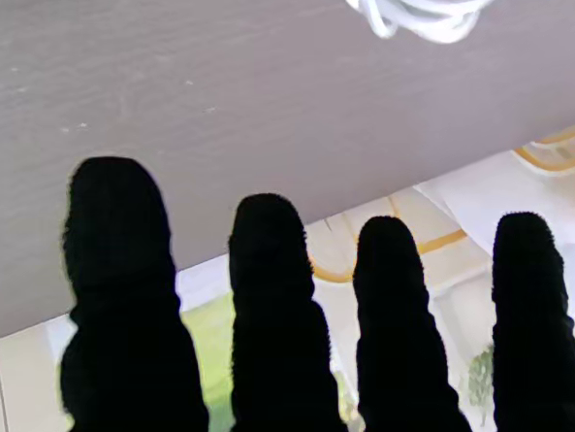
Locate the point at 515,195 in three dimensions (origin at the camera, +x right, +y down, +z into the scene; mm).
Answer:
(255, -23, 559)

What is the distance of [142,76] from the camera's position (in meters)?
0.21

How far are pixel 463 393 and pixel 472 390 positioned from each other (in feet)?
0.03

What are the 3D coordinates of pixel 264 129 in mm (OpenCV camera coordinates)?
(-11, -46, 288)

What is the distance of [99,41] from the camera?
0.590 feet

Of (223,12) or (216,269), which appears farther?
(216,269)

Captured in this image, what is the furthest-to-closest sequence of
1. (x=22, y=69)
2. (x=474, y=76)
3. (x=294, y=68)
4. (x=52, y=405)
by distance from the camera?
(x=52, y=405) > (x=474, y=76) > (x=294, y=68) > (x=22, y=69)

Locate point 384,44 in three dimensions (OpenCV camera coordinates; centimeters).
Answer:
(4.6, -8.2, 24.7)

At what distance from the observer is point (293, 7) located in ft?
0.64

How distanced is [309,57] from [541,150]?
456 millimetres

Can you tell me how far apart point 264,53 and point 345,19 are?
0.119ft

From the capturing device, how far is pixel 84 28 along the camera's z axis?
17.2 cm

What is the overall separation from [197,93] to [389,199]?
35.0 cm

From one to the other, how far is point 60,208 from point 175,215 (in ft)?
0.28

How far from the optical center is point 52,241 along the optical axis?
0.32 metres

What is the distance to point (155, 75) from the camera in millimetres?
207

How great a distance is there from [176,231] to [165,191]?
8.4 centimetres

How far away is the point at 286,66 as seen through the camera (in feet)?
0.77

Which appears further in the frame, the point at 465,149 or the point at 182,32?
the point at 465,149

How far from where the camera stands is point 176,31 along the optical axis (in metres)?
0.19

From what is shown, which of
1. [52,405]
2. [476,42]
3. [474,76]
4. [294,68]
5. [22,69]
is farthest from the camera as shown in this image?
[52,405]

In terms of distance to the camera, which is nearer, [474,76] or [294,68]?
[294,68]

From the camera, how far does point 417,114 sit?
35.3 centimetres
